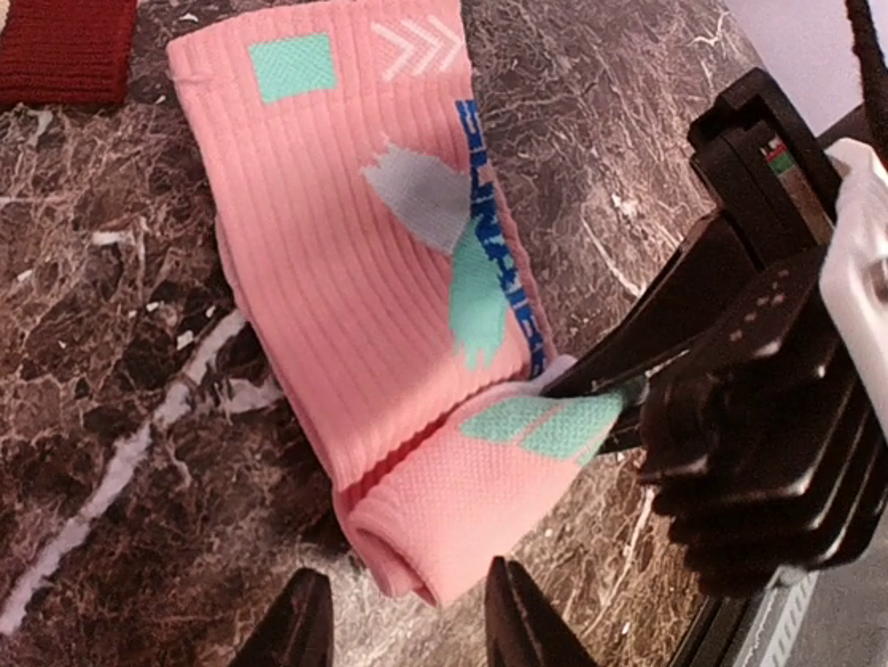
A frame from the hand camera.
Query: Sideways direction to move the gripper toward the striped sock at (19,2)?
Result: Left
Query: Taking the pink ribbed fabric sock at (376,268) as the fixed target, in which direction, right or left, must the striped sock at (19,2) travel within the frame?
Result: Right
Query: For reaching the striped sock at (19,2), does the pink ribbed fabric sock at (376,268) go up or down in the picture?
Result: Up
